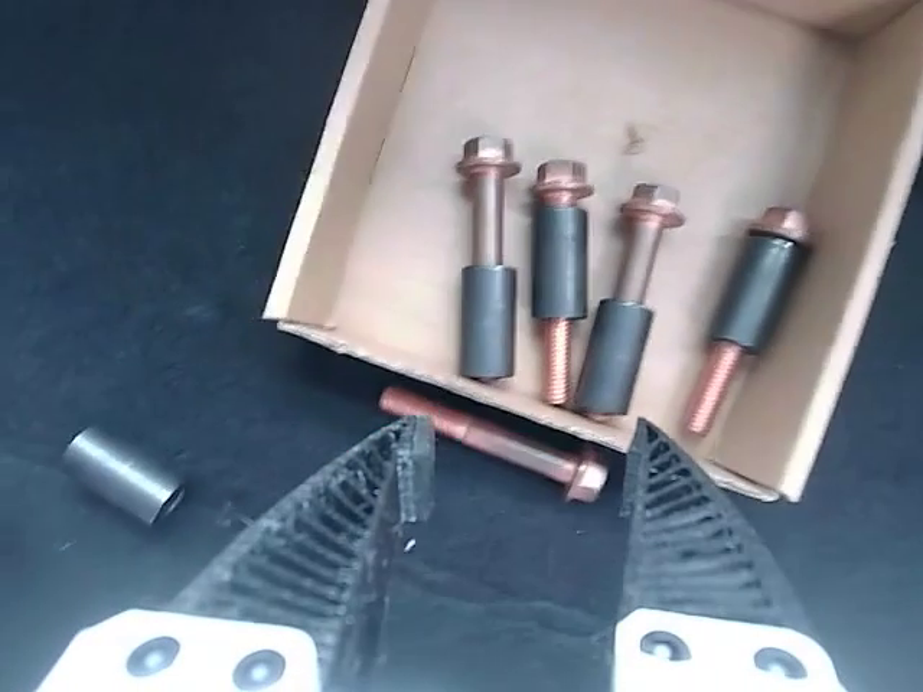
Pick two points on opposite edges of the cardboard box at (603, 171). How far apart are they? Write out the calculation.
Physical span ≈ 14.9 cm
Edges: (341, 84), (882, 265)
Span in pixels = √((882 − 341)² + (265 − 84)²) = 570 px
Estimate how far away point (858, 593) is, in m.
0.209
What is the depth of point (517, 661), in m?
0.214
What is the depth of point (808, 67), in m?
0.205
